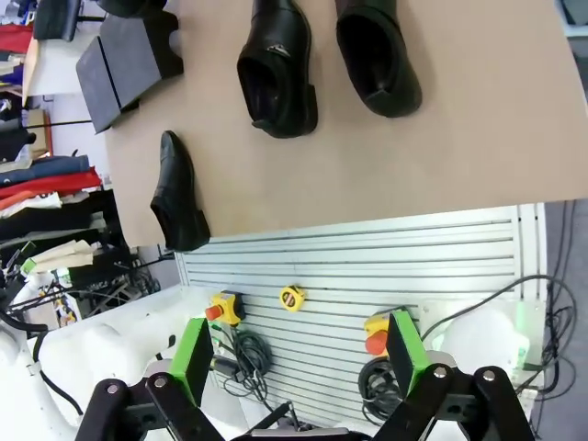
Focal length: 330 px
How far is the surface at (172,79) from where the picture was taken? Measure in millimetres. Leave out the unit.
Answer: 689
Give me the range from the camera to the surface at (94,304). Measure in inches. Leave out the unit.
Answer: 119.7
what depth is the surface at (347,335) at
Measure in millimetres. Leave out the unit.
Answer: 726
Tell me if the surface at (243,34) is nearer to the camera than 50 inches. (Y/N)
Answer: Y
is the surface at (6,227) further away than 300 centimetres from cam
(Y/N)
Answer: N
